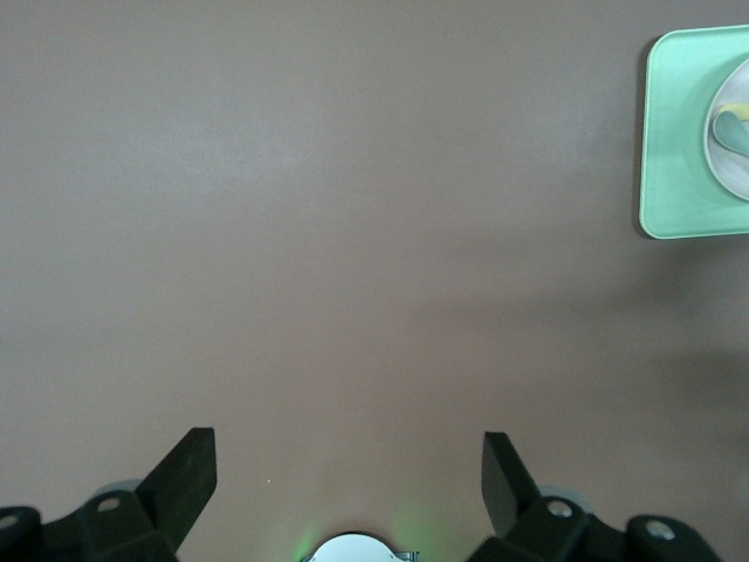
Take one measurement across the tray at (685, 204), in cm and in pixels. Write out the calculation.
True size ≈ 26.7 cm
Edges: (694, 29), (694, 235)
Size in pixels = 235 − 29 = 206 px
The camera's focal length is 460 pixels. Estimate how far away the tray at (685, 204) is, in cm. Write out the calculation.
Distance from the camera = focal length × true size ÷ size in pixels = 460 × 26.7 ÷ 206 = 59.6 cm
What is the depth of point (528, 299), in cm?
65.3
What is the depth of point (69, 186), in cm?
61.7
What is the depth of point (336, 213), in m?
0.627
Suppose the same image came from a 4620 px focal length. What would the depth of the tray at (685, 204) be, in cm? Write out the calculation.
Distance from the camera = focal length × true size ÷ size in pixels = 4620 × 26.7 ÷ 206 = 598.8 cm
